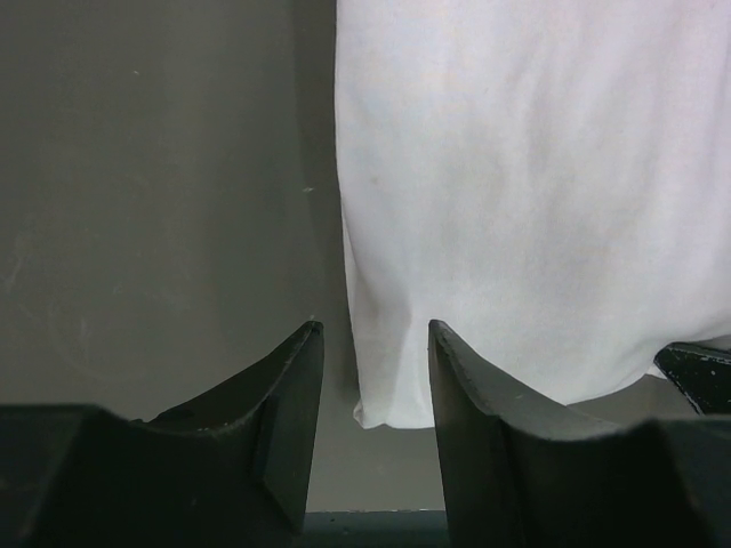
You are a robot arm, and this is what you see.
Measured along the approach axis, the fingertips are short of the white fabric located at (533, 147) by 4.8 centimeters.
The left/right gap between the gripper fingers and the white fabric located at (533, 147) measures 5.3 centimeters to the right.
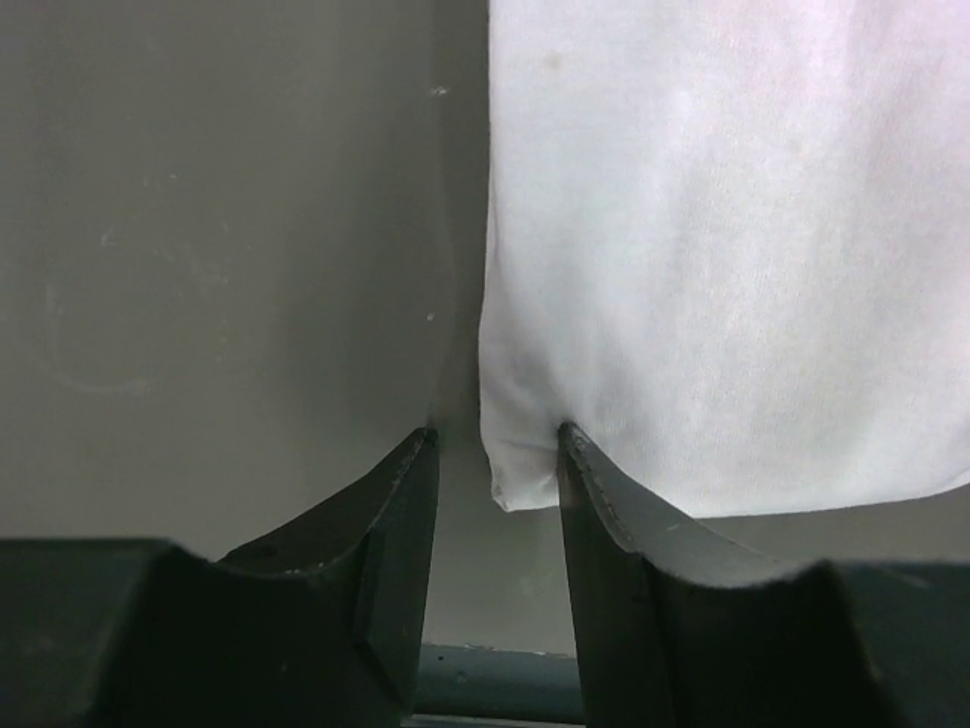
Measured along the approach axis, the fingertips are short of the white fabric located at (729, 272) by 2.3 centimeters.
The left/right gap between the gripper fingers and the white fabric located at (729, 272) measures 5.3 centimeters to the right.
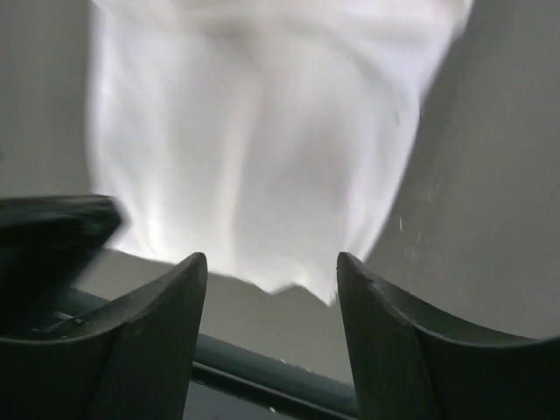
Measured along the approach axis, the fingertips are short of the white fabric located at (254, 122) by 9.5 centimeters.
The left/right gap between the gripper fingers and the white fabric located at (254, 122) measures 1.2 centimeters to the left.
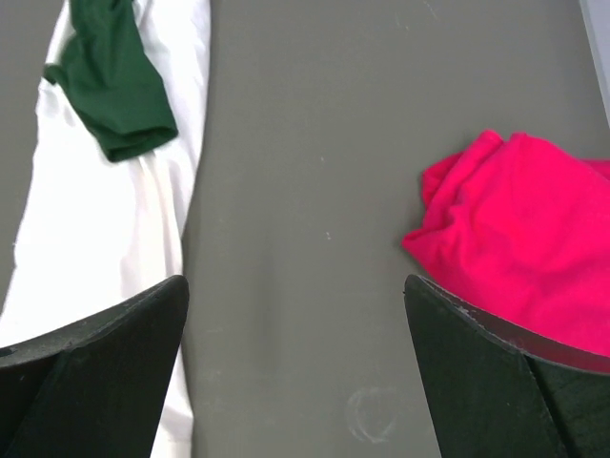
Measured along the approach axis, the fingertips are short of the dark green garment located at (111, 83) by 27.2 centimeters.
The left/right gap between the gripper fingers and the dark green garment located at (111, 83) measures 19.0 centimeters to the left.
